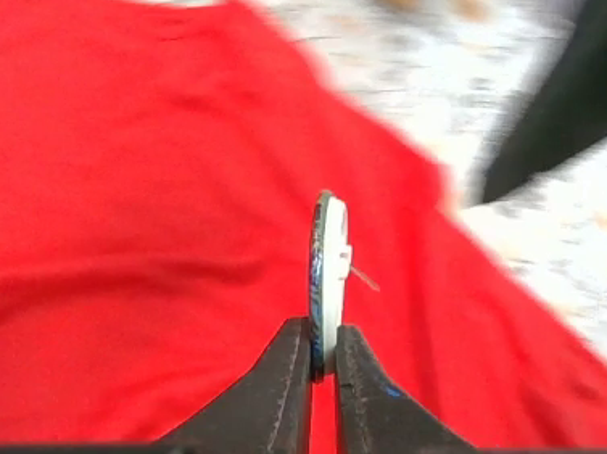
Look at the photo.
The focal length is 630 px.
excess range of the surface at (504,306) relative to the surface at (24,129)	8.4 cm.
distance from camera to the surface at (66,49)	42.1 cm.
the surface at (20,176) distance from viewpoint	37.2 cm.
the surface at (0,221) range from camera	35.5 cm.
